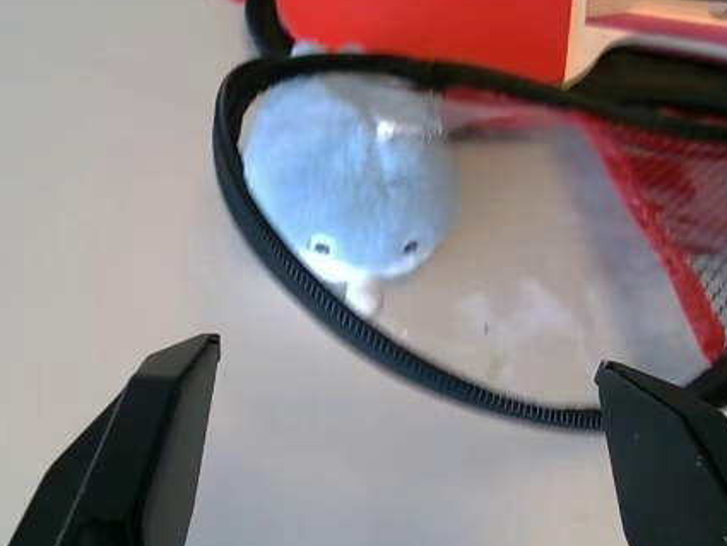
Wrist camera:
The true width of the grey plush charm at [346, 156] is 3.1 inches.
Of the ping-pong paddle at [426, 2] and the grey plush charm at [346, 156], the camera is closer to the grey plush charm.
